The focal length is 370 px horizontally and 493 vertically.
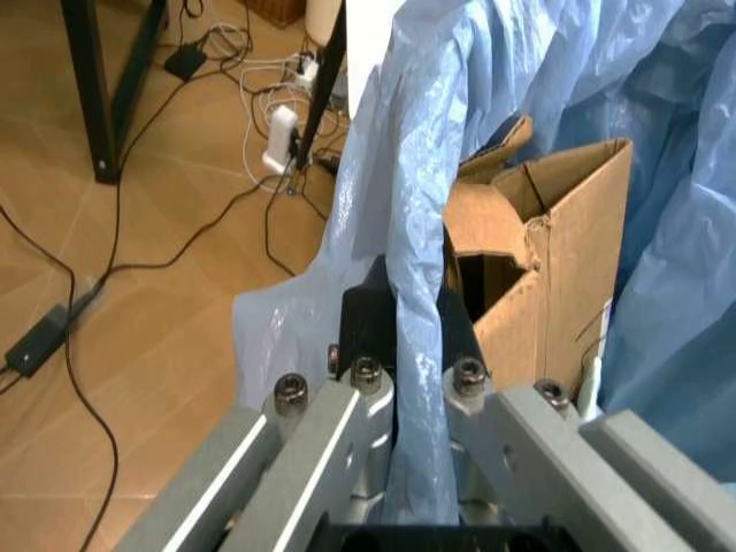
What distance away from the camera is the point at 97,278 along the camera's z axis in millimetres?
948

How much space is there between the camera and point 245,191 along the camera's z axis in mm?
1250

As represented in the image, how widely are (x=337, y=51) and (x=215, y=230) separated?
54.1 cm

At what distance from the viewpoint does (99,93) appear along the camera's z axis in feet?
3.04

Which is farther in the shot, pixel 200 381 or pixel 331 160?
pixel 331 160

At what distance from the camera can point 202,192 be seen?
1.19 m

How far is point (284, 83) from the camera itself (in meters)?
1.61

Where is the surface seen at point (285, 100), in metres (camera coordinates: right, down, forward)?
(-0.342, -0.558, 1.547)

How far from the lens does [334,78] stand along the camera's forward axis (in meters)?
1.00

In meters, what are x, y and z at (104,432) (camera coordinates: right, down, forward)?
(-0.572, 0.249, 0.799)

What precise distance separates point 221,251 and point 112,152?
351mm

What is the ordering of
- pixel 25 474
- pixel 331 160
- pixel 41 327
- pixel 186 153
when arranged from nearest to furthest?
1. pixel 25 474
2. pixel 41 327
3. pixel 186 153
4. pixel 331 160

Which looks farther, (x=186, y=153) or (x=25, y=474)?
(x=186, y=153)

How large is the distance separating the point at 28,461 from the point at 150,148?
0.75 meters

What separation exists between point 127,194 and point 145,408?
0.52m

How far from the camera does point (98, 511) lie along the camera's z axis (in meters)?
0.74

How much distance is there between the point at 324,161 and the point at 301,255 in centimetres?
37.4

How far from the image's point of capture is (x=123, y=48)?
1.38 m

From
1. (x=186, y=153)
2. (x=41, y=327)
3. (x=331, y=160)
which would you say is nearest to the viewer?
(x=41, y=327)

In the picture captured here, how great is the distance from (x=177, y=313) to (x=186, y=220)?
252mm

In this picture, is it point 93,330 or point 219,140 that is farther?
point 219,140

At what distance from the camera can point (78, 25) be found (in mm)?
826

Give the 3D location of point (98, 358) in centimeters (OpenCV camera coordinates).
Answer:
(-63.2, 13.8, 86.4)
